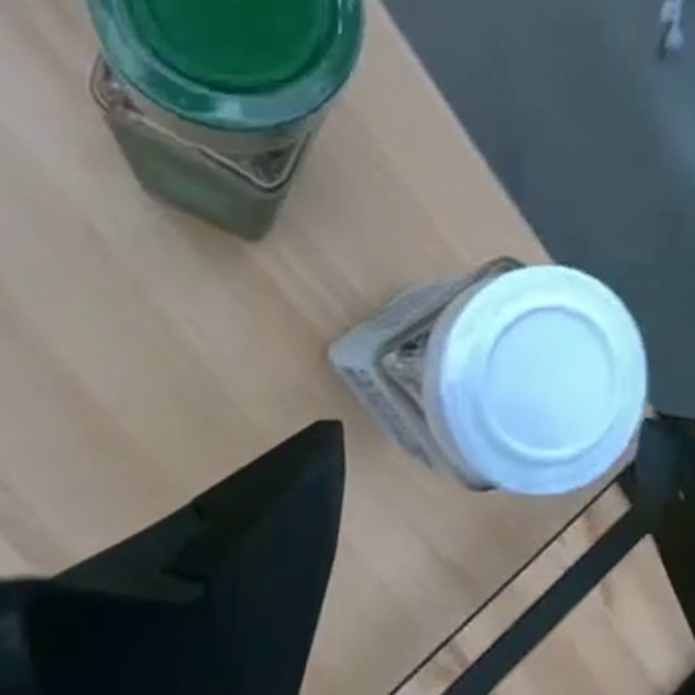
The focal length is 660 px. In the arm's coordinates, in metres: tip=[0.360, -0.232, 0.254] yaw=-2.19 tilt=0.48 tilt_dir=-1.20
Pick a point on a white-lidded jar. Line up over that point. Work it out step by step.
White-lidded jar: pixel (546, 375)
Where the gripper would land: (468, 445)
Error right in the picture ≈ 0.015 m
Error up in the picture ≈ 0.013 m
Picture right, in the arm's axes = (cos(yaw), sin(yaw)) = (cos(-2.19), sin(-2.19)) = (-0.580, -0.814)
Picture up, in the arm's axes = (-sin(yaw), cos(yaw)) = (0.814, -0.580)
Move = error right · picture right + error up · picture up = 0.015 · (-0.580, -0.814) + 0.013 · (0.814, -0.580) = (0.002, -0.020) m
New position = tip + move = (0.360, -0.232) + (0.002, -0.020) = (0.362, -0.252) m
Distance to move = √(0.002² + (-0.020)²) = 0.02010 m
Lined up already (within 0.02 m)? 0.02010 ≥ 0.02, so no
